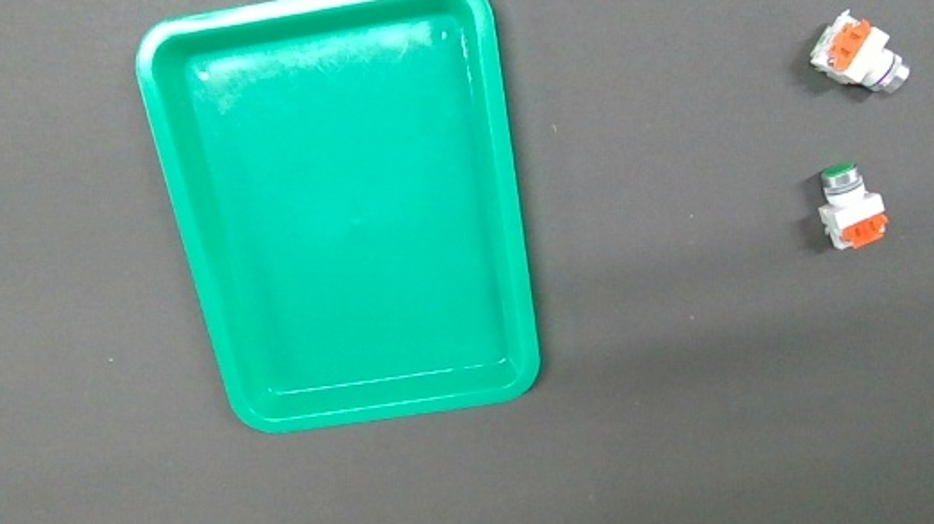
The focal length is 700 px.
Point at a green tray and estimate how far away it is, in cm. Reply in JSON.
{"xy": [333, 135], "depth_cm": 54.1}
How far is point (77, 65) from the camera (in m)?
0.53
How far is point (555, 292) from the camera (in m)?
0.58
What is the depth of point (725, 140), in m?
0.54
